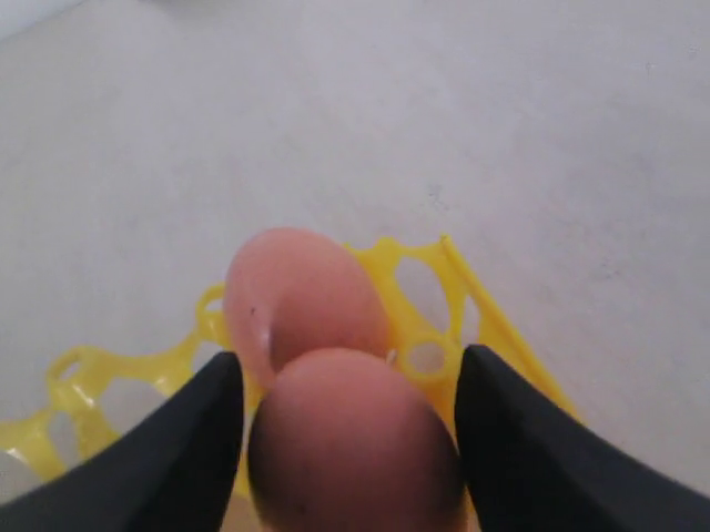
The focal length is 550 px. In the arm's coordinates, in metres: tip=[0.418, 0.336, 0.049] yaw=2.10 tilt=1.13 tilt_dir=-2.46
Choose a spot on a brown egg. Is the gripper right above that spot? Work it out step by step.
Brown egg: at (351, 451)
Spot straight below the gripper: (350, 388)
Error right in the image ≈ 0.004 m
Error up in the image ≈ -0.021 m
Image right, in the arm's axes = (cos(yaw), sin(yaw)) = (cos(2.10), sin(2.10)) = (-0.505, 0.863)
Image up, in the arm's axes = (-sin(yaw), cos(yaw)) = (-0.863, -0.505)
Move = error right × image right + error up × image up = 0.004 × (-0.505, 0.863) + (-0.021) × (-0.863, -0.505) = (0.016, 0.014) m
New position = tip + move = (0.418, 0.336) + (0.016, 0.014) = (0.434, 0.350) m
Length of the move = √(0.016² + 0.014²) = 0.021 m
Lined up (within 0.02 m)? 0.021 ≥ 0.02, so no
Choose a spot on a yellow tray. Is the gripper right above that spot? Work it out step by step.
Yellow tray: at (449, 270)
Spot straight below the gripper: (350, 388)
Error right in the image ≈ 0.021 m
Error up in the image ≈ 0.074 m
Image right, in the arm's axes = (cos(yaw), sin(yaw)) = (cos(2.10), sin(2.10)) = (-0.505, 0.863)
Image up, in the arm's axes = (-sin(yaw), cos(yaw)) = (-0.863, -0.505)
Move = error right × image right + error up × image up = 0.021 × (-0.505, 0.863) + 0.074 × (-0.863, -0.505) = (-0.074, -0.019) m
New position = tip + move = (0.418, 0.336) + (-0.074, -0.019) = (0.344, 0.317) m
Length of the move = √((-0.074)² + (-0.019)²) = 0.076 m
Lined up (within 0.02 m)? 0.076 ≥ 0.02, so no
